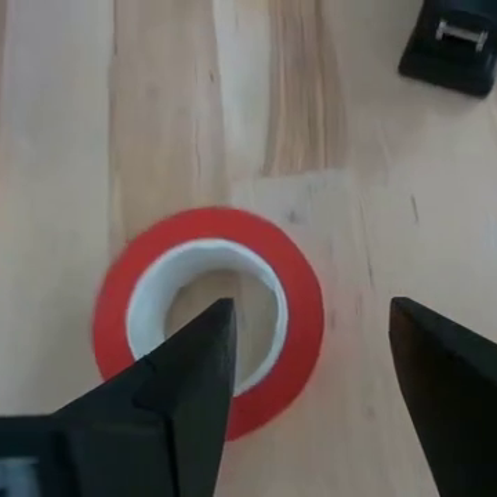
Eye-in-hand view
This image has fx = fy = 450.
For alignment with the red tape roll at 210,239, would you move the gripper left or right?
Left.

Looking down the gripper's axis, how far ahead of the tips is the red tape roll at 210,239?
Still 0.020 m.

